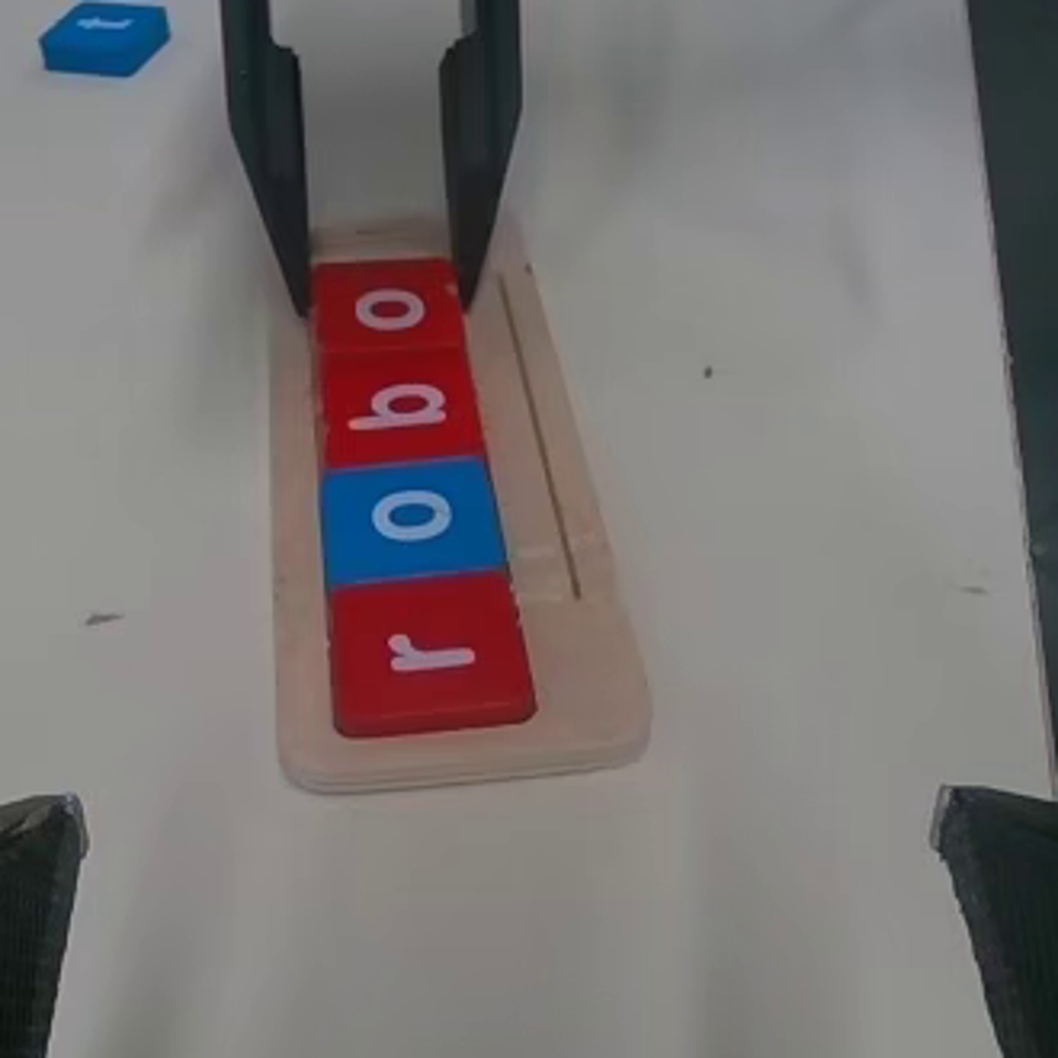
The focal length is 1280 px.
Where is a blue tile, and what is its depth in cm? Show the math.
Location: (100, 33)
Edges: (43, 35), (165, 43)
Size in pixels = sqrt((165 - 43)**2 + (43 - 35)**2) = 122 px
Real size ~ 3.6 cm
Distance from the camera = focal length * real size / size in pixels = 1280 * 3.6 / 122 = 37.8 cm
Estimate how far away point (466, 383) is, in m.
0.253
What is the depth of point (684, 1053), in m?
0.169
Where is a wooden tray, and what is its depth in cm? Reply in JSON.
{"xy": [585, 553], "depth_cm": 22.9}
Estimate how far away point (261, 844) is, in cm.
19.5
